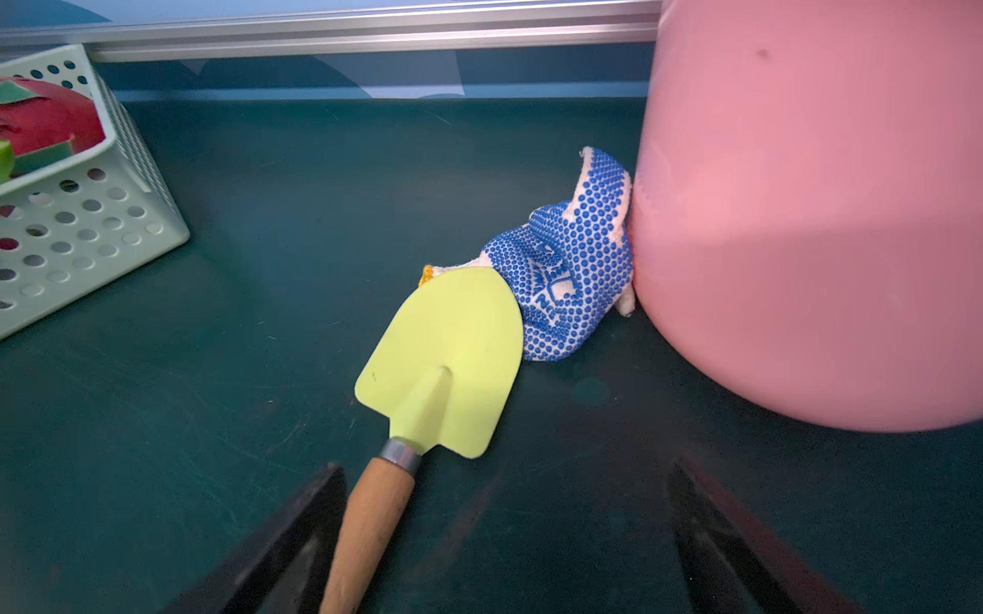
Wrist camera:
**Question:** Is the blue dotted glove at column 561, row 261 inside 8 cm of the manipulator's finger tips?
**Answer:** No

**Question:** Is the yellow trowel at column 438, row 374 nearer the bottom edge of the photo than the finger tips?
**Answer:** No.

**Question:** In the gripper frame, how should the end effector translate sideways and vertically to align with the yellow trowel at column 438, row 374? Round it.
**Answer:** The in-plane displacement from the gripper axis to the yellow trowel at column 438, row 374 amounts to 3 cm left and 3 cm down.

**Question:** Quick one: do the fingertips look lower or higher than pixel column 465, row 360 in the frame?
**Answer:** In the frame, the fingertips appear lower than pixel column 465, row 360.

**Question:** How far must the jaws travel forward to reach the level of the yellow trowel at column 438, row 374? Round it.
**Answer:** The along-axis distance from the fingertips to the yellow trowel at column 438, row 374 works out to 8 cm.

